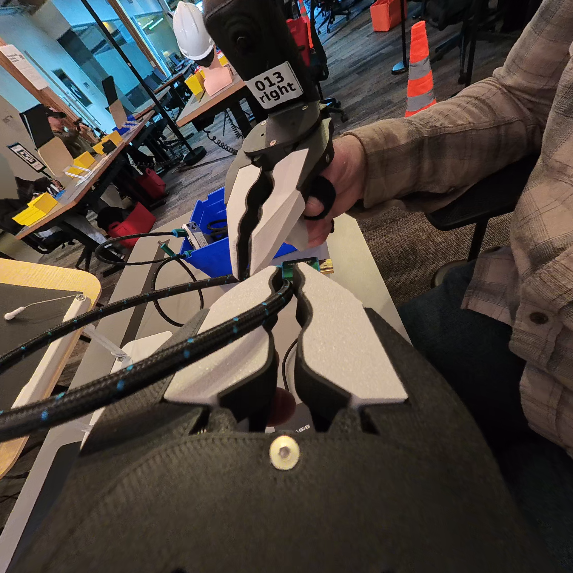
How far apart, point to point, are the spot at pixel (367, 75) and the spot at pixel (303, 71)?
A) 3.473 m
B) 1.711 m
A
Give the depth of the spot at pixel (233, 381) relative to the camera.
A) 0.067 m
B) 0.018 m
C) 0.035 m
A
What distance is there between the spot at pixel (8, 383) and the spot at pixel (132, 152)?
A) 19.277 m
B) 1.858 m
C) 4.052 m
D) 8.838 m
C
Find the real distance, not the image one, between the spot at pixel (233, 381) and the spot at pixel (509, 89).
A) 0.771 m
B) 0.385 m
B
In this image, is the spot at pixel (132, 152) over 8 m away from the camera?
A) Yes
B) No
B
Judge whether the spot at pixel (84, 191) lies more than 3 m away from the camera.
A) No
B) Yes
A
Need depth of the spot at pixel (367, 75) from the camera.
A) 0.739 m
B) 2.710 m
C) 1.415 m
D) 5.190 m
B
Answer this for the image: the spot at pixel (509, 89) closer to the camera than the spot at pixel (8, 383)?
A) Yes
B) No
A
